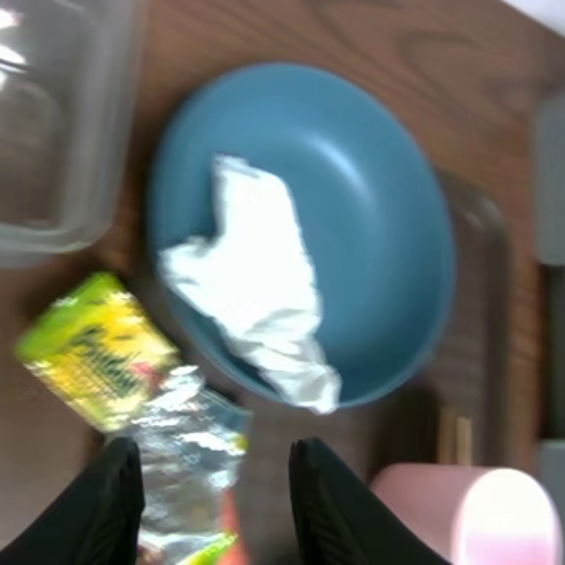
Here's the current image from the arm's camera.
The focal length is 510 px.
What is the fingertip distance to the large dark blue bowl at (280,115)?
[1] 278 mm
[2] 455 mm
1
